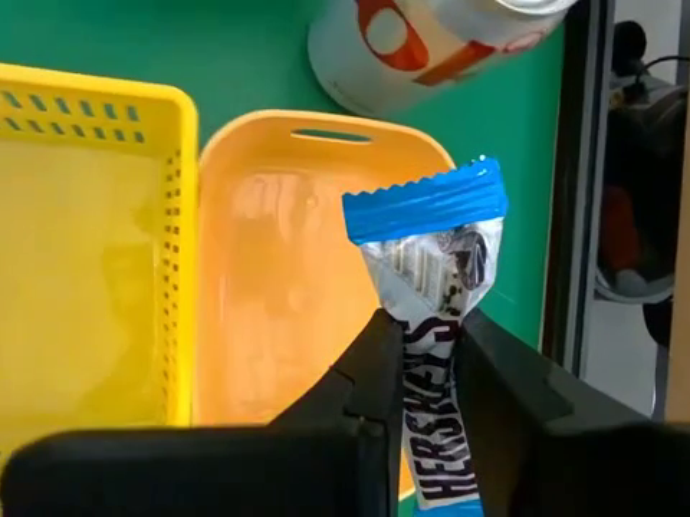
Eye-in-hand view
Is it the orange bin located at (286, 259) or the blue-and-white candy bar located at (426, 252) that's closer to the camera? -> The blue-and-white candy bar, by the look of it.
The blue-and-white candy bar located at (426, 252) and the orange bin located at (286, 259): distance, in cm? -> Around 14.6 centimetres.
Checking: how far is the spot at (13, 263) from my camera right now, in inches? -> 7.8 inches, roughly.
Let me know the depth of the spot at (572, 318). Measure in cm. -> Depth: 27.2 centimetres.
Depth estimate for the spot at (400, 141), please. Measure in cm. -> It's roughly 19.0 centimetres from the lens.
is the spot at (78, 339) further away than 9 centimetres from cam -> yes
